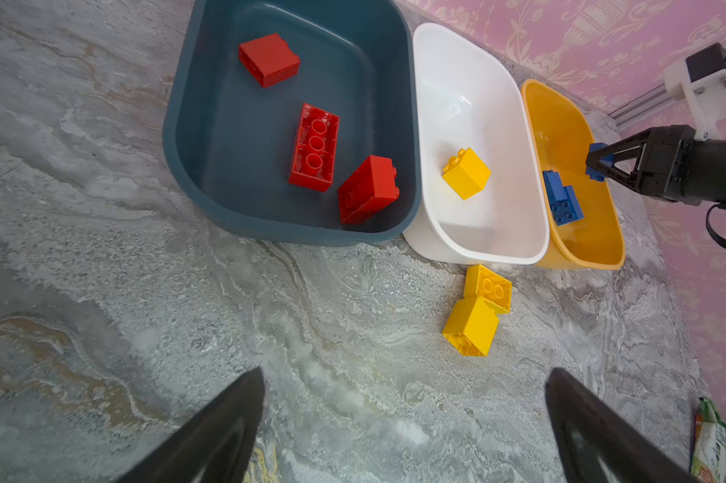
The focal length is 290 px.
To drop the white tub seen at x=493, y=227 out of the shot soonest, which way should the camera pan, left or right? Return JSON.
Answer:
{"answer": "left"}
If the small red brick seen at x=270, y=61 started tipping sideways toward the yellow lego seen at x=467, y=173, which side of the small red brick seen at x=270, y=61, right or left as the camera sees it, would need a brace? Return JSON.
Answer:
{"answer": "right"}
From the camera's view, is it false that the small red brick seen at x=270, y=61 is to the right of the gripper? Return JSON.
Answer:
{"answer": "yes"}
